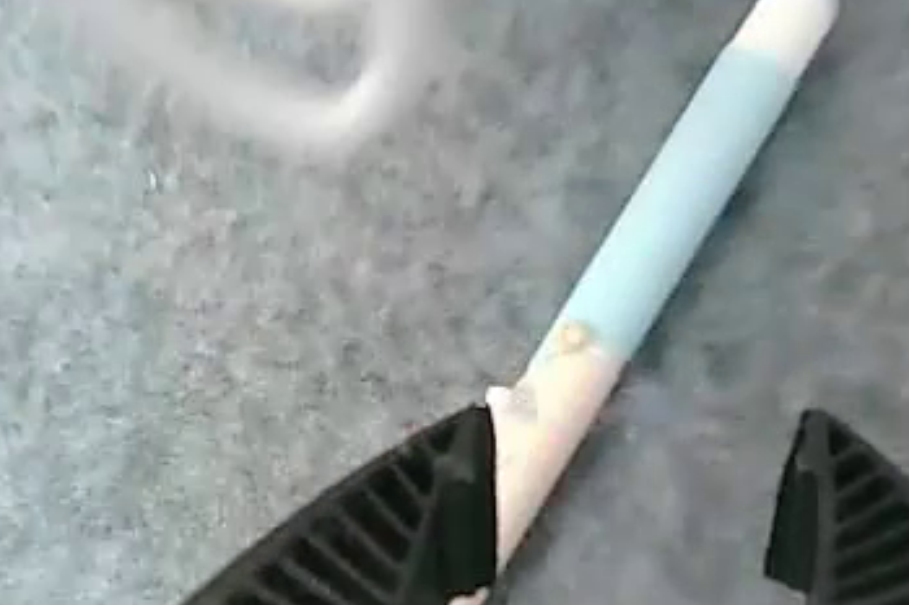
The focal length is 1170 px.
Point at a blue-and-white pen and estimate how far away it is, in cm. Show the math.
Location: (544, 414)
Edges: (606, 239), (677, 282)
Size in pixels = √((677 − 606)² + (282 − 239)²) = 83 px
Real size ≈ 1.2 cm
Distance from the camera = focal length × real size / size in pixels = 1170 × 1.2 / 83 = 16.9 cm
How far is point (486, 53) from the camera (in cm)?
20.3
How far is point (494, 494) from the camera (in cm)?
12.7
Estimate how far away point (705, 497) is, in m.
0.163
